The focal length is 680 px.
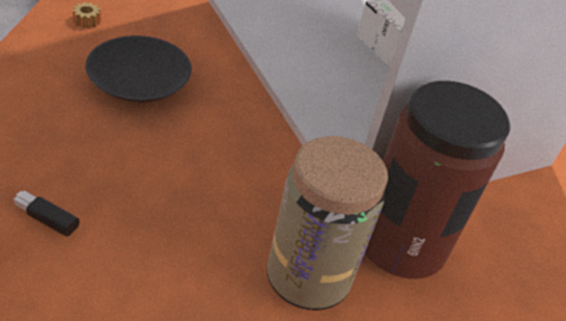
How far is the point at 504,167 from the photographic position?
0.659 metres

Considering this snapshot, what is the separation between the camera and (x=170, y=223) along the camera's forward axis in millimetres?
565

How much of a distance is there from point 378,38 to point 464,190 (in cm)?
31.7

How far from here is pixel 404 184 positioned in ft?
1.631

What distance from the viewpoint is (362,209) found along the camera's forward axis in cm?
44.7

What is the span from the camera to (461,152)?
46.2 cm

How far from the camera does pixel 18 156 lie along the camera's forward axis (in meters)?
0.593

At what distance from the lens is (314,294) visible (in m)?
0.504

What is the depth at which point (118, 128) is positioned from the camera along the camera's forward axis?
2.095 ft

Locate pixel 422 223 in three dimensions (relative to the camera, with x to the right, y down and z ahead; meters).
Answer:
(0.104, 0.047, 0.510)

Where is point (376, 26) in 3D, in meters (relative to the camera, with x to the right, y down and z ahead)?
(0.103, -0.147, 0.758)

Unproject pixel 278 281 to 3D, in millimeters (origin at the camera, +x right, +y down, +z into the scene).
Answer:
(-4, 92, 515)

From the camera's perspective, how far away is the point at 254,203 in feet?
1.958
